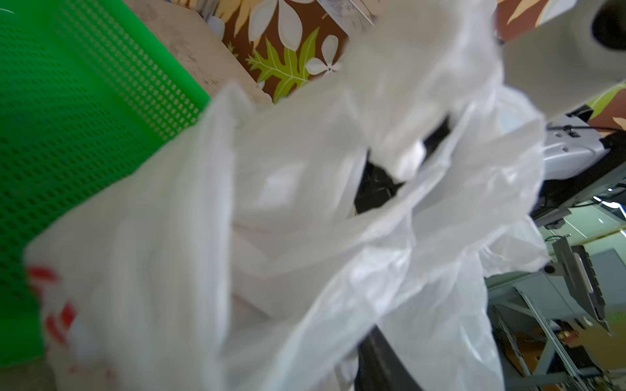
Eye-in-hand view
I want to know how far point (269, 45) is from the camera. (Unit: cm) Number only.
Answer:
67.0
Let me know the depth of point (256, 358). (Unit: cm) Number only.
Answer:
6.2
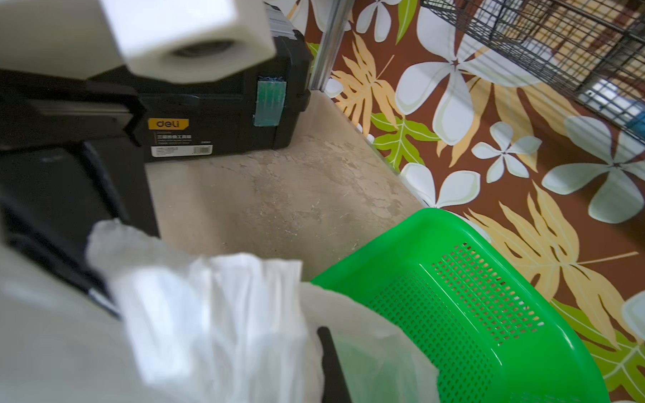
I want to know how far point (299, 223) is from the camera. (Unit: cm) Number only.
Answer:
39.3
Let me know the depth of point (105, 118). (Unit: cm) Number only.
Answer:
9.9
